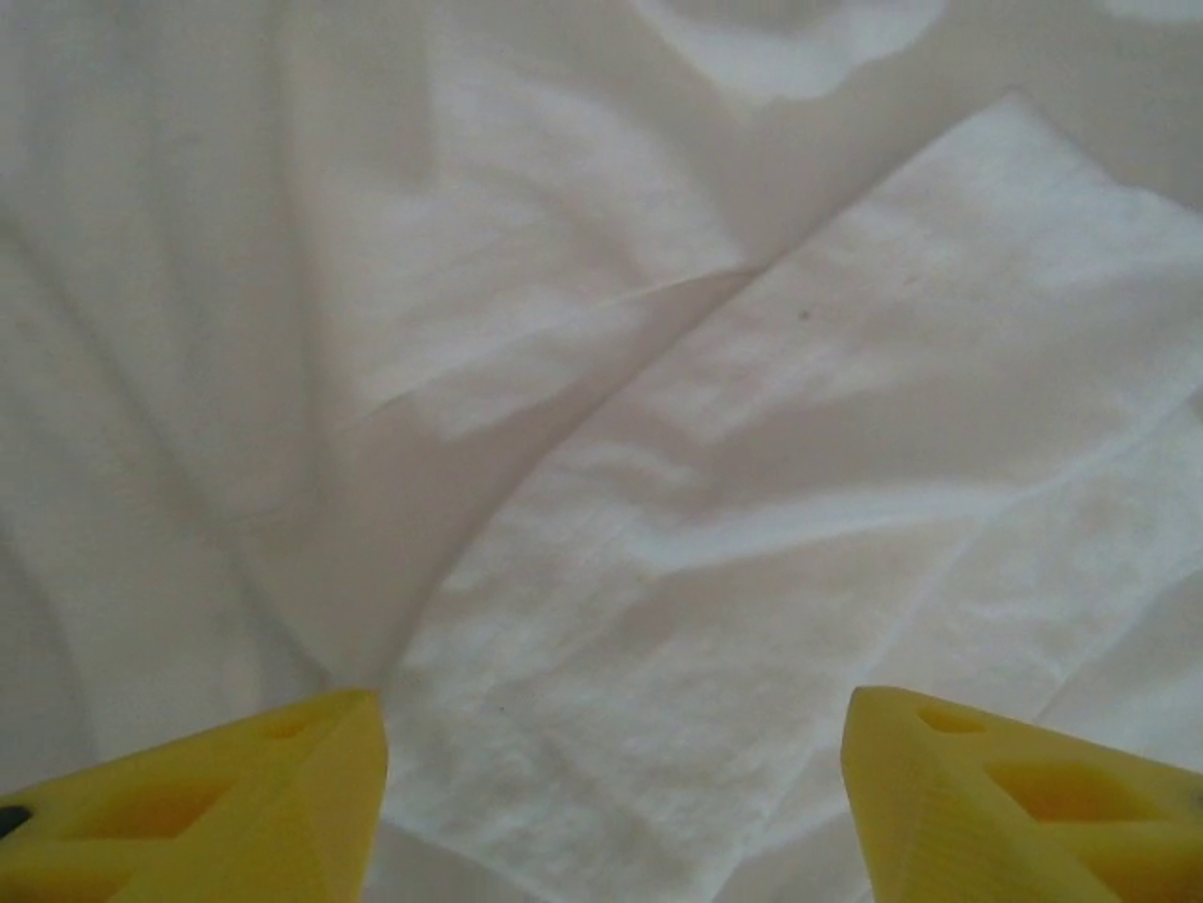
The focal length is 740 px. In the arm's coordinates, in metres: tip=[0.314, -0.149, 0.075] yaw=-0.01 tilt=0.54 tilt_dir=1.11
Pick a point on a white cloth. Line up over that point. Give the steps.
White cloth: pixel (260, 437)
Where the gripper would land: (545, 637)
Error right in the picture ≈ -0.052 m
Error up in the picture ≈ 0.040 m
Picture right, in the arm's axes = (cos(yaw), sin(yaw)) = (cos(-0.01), sin(-0.01)) = (1.000, -0.010)
Picture up, in the arm's axes = (-sin(yaw), cos(yaw)) = (0.010, 1.000)
Move = error right × picture right + error up × picture up = -0.052 × (1.000, -0.010) + 0.040 × (0.010, 1.000) = (-0.052, 0.041) m
Target = tip + move = (0.314, -0.149) + (-0.052, 0.041) = (0.262, -0.108) m
Distance to move = √((-0.052)² + 0.041²) = 0.066 m
Lined up to begin with (within 0.02 m)? 0.066 ≥ 0.02, so no
